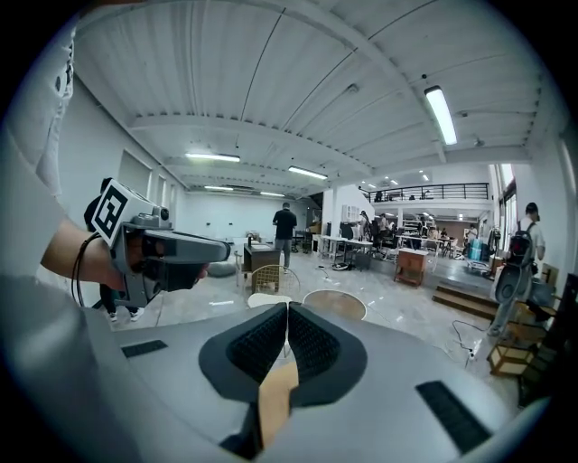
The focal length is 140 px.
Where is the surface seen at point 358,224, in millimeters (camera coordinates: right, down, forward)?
(2614, -317, 4683)

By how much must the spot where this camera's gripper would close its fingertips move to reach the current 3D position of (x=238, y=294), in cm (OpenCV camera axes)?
(-79.5, 95.7, 196.3)

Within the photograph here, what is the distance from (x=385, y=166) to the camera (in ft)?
9.743

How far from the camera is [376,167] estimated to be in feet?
10.535

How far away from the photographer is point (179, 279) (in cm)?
15.7

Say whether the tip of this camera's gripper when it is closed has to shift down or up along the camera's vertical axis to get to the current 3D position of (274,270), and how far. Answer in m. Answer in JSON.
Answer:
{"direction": "down", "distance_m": 0.540}

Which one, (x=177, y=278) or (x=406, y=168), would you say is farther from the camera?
(x=406, y=168)

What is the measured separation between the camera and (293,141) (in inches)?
90.00

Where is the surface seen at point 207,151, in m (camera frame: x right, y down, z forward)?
(-1.956, -2.000, 2.743)

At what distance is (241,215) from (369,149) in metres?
4.712

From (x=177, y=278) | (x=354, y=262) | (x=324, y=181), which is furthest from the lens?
(x=324, y=181)

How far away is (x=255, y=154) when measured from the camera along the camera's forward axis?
3.080 meters

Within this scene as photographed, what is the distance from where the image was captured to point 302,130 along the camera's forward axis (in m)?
2.135

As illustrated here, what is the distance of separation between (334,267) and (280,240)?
1.697 metres

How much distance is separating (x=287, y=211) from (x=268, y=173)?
1857mm

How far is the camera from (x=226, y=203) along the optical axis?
5013mm

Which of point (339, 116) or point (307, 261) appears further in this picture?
point (307, 261)

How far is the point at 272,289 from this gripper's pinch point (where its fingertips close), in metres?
2.404

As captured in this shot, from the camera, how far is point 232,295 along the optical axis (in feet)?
6.615

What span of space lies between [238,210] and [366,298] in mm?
4989

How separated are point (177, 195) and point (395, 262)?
7468 mm

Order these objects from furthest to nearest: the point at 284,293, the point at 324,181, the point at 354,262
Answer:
the point at 324,181 → the point at 354,262 → the point at 284,293

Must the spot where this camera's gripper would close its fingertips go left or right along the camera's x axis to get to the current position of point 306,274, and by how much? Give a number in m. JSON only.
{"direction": "right", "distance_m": 0.466}

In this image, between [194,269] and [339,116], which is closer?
[194,269]

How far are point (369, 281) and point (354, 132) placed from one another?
120.81 inches

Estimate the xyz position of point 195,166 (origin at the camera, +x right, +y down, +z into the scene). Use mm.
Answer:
(-2569, -1861, 3155)

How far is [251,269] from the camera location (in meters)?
2.071
